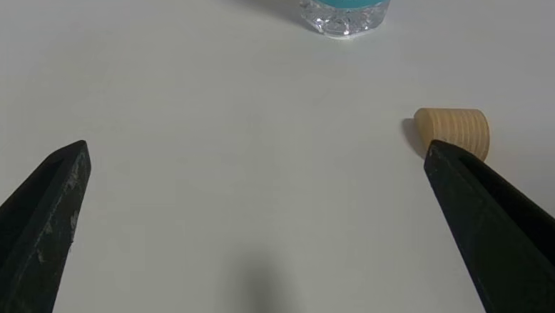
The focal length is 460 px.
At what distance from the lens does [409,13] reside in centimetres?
43.8

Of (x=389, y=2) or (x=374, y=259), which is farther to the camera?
(x=389, y=2)

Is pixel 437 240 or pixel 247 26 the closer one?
pixel 437 240

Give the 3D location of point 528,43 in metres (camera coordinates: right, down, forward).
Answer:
(0.206, -0.094, 0.409)

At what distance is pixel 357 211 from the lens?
10.71 inches

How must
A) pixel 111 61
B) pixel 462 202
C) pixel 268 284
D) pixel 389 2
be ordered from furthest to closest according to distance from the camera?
pixel 389 2
pixel 111 61
pixel 268 284
pixel 462 202

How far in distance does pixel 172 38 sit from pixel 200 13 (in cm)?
4.8

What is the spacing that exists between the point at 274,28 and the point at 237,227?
0.214 metres

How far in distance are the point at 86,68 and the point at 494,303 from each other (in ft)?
1.075

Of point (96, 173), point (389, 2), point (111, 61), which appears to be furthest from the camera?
point (389, 2)

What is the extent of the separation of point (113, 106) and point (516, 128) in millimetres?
277

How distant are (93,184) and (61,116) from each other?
0.239 ft

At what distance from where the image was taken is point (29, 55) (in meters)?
0.359

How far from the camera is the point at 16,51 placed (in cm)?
36.2

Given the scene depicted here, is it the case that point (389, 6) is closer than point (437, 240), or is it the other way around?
point (437, 240)

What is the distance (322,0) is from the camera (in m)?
0.386

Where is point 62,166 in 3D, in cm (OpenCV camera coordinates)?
(-5.8, 0.3, 11.7)

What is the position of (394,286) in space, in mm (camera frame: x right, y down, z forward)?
(58, 66, 240)

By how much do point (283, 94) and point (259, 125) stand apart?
38mm

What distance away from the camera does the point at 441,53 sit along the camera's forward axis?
0.392m

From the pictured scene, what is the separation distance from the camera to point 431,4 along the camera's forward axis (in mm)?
451

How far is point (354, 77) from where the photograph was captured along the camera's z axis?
36.1 centimetres

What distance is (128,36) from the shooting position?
38.6 centimetres
